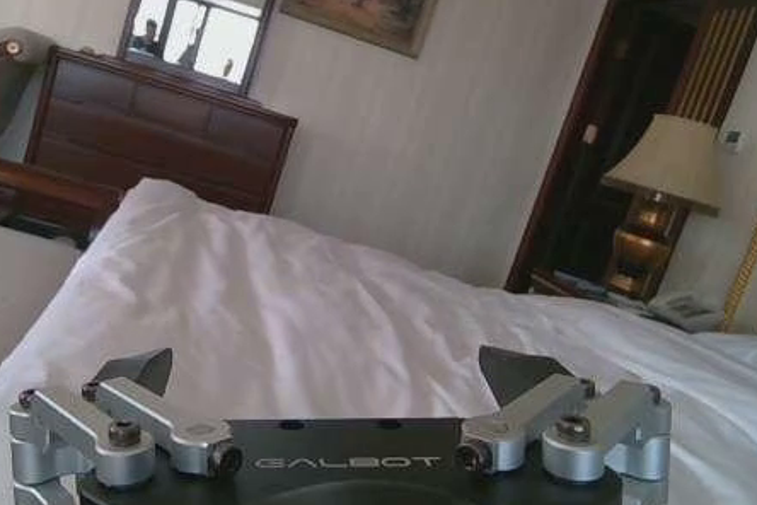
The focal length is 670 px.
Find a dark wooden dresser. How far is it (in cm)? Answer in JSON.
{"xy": [115, 121], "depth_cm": 300.1}
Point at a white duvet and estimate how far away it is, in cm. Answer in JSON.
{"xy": [285, 321], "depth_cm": 90.9}
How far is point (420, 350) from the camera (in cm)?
98.6
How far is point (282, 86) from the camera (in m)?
3.575
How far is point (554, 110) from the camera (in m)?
3.820
